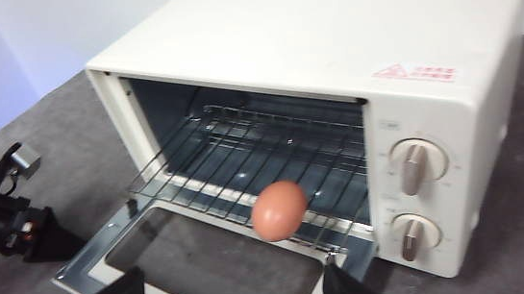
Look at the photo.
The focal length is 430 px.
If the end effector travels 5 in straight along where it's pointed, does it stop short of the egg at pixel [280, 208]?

yes

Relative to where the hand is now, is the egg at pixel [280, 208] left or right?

right

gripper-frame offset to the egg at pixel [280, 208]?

right by 1.6 in; down by 3.7 in; forward by 9.6 in

